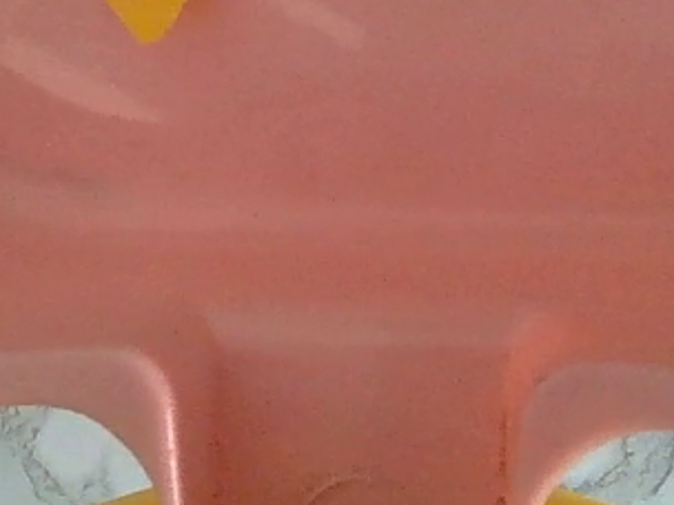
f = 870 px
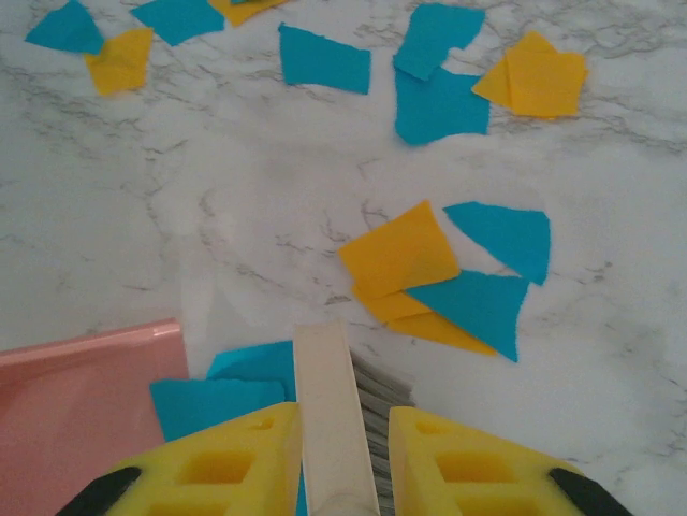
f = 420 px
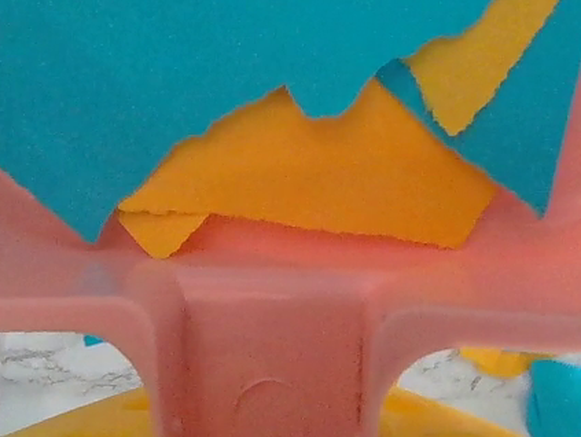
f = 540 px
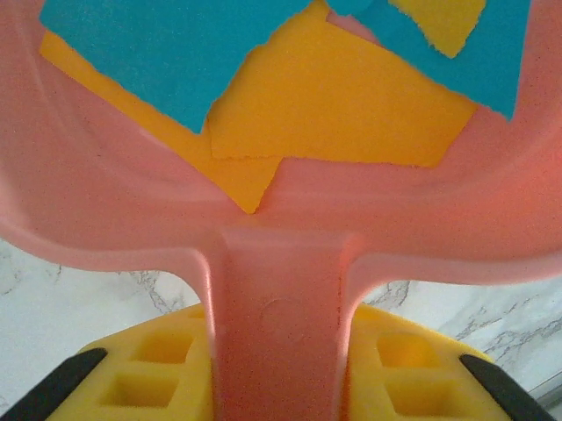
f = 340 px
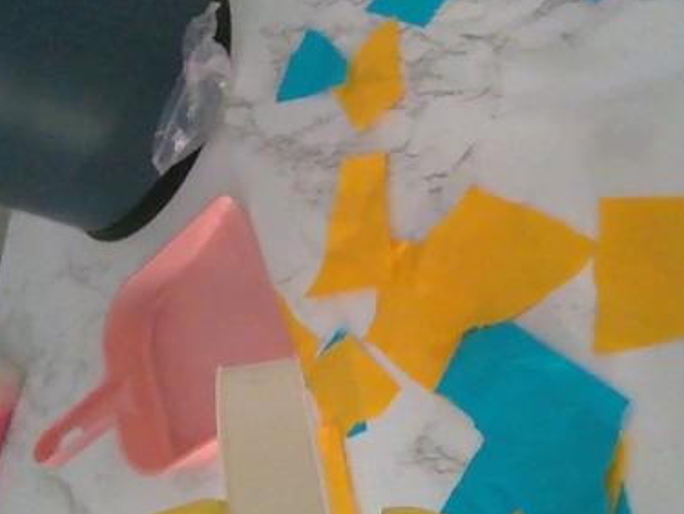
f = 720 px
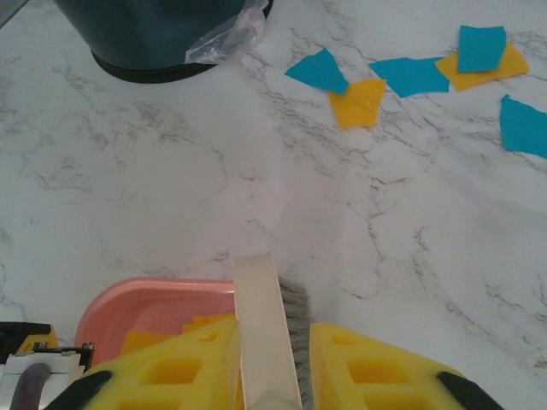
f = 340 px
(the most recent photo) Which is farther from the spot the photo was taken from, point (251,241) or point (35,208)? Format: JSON {"value": "point (35,208)"}
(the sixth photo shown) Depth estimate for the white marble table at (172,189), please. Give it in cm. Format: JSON {"value_cm": 30.3}
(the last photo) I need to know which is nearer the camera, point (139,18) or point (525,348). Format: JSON {"value": "point (525,348)"}
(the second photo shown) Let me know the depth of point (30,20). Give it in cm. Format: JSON {"value_cm": 31.6}
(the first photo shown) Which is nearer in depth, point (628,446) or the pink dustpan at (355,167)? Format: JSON {"value": "pink dustpan at (355,167)"}
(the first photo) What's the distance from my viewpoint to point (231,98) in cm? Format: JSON {"value_cm": 8.7}
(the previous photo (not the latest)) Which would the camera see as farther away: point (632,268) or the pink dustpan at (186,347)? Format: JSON {"value": "pink dustpan at (186,347)"}
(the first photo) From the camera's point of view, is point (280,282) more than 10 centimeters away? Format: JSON {"value": false}
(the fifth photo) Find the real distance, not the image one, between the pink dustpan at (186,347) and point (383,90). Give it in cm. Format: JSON {"value_cm": 20.0}
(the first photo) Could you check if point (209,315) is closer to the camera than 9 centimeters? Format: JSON {"value": true}
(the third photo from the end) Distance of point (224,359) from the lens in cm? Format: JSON {"value_cm": 6.8}
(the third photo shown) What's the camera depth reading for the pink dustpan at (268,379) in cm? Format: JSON {"value_cm": 6.5}
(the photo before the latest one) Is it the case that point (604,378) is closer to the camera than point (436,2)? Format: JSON {"value": true}
